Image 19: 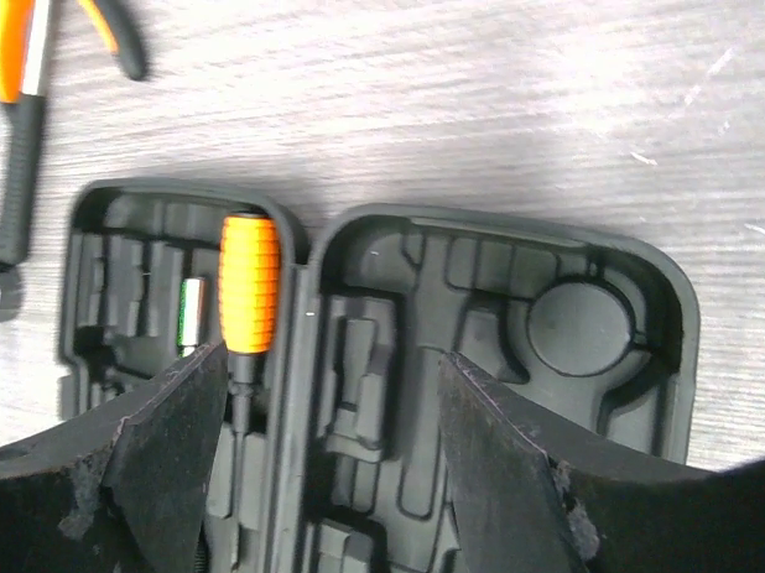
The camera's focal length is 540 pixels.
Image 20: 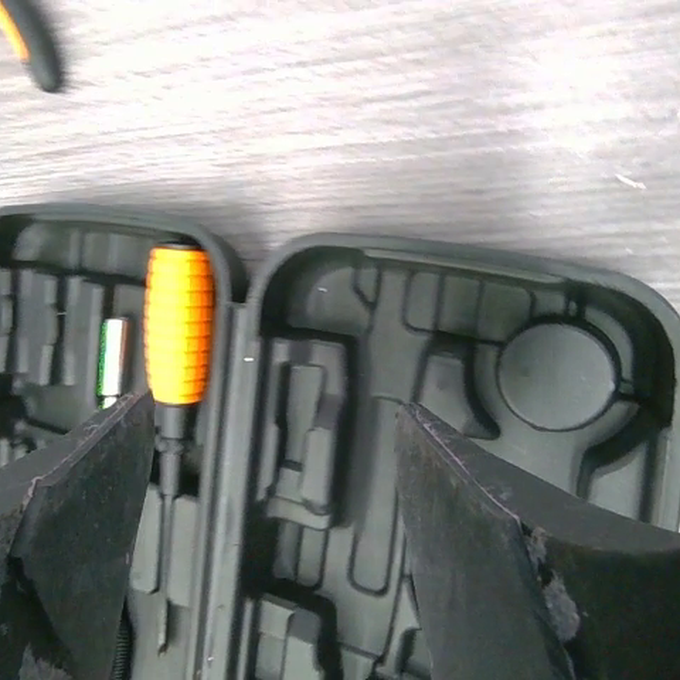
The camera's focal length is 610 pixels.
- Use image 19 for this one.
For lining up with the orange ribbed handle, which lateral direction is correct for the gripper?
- Left
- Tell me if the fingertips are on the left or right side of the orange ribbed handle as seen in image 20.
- Right
